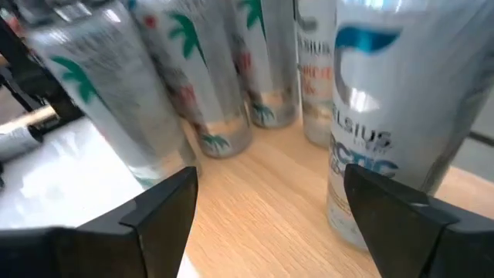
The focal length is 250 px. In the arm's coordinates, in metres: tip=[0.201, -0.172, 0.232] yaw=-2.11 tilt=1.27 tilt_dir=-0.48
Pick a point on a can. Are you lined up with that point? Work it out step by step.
Can: pixel (379, 108)
Spot straight below the gripper: (285, 272)
Offset right in the image ≈ 0.044 m
Offset up in the image ≈ 0.006 m
Image right, in the arm's axes = (cos(yaw), sin(yaw)) = (cos(-2.11), sin(-2.11)) = (-0.513, -0.858)
Image up, in the arm's axes = (-sin(yaw), cos(yaw)) = (0.858, -0.513)
Move = offset right · image right + offset up · image up = 0.044 · (-0.513, -0.858) + 0.006 · (0.858, -0.513) = (-0.017, -0.041) m
Target = tip + move = (0.201, -0.172) + (-0.017, -0.041) = (0.184, -0.213) m
Distance to move = √((-0.017)² + (-0.041)²) = 0.044 m
Lined up (within 0.02 m)? 0.044 ≥ 0.02, so no
